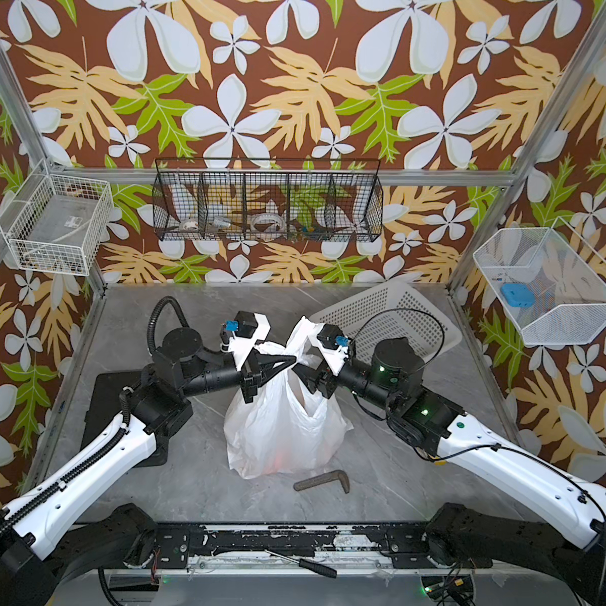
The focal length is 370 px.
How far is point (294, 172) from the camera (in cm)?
92.5
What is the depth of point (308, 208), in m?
1.02
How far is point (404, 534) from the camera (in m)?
0.78
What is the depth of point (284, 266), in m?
1.22
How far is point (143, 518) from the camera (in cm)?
68.1
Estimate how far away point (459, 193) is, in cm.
100.6
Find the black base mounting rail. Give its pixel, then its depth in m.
(407, 538), 0.776 m
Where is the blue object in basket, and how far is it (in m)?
(517, 295), 0.841 m
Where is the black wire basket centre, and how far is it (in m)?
(220, 198), 1.009 m
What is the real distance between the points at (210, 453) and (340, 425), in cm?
32.5
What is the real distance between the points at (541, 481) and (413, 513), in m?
0.42
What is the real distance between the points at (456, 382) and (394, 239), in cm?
44.9
